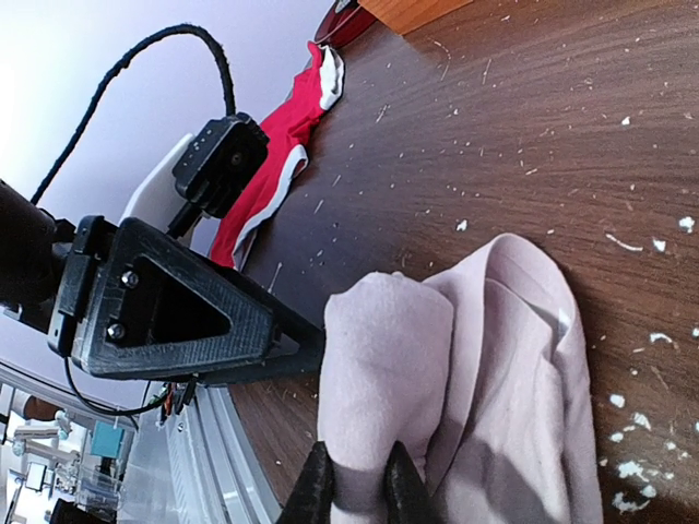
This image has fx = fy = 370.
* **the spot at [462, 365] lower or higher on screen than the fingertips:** higher
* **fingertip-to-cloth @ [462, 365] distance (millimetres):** 39
